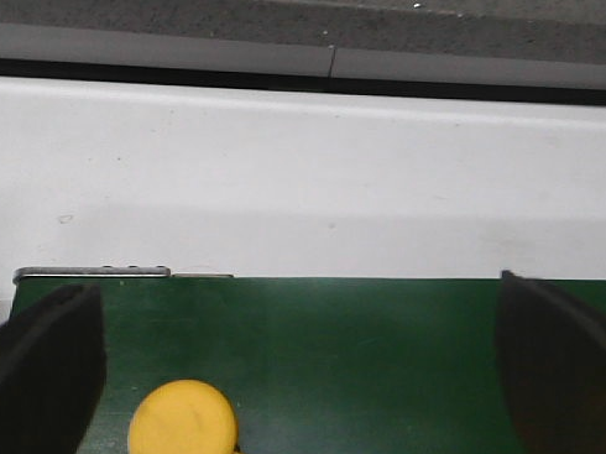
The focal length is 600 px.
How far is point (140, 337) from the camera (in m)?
0.303
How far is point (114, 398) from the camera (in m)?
0.287
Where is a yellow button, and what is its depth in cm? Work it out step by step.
Position in the image: (183, 424)
Opposite edges: (129, 446), (237, 427)
Apparent span = sqrt((237 - 129)^2 + (446 - 427)^2) = 110 px
Physical span ≈ 4.5 cm
Distance = focal length * physical span / apparent span = 600 * 4.5 / 110 = 24.5 cm
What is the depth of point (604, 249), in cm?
42.9
